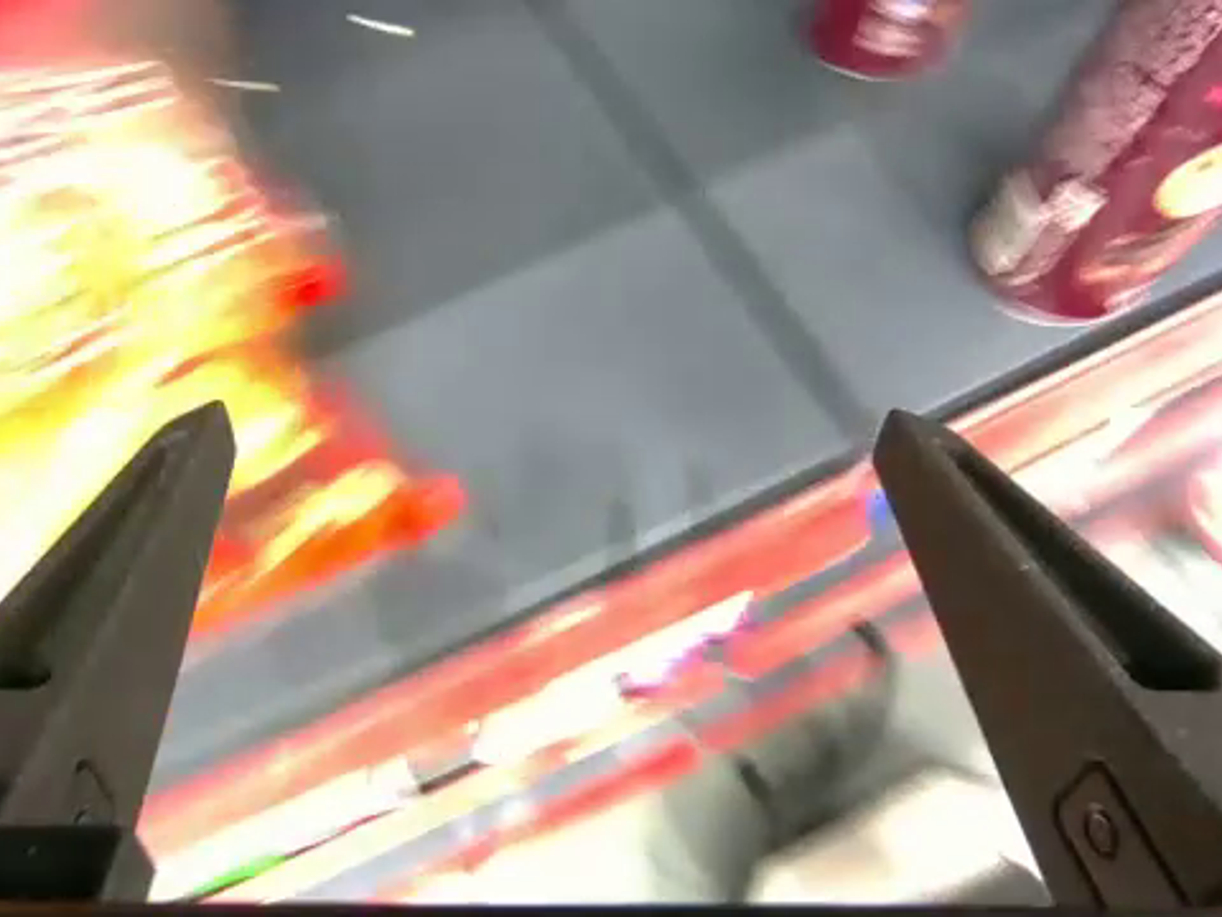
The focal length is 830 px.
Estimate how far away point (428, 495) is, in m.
0.335
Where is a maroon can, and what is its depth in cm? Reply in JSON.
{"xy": [1187, 115], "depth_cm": 24.0}
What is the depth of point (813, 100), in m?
0.399
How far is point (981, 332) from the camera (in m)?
0.336
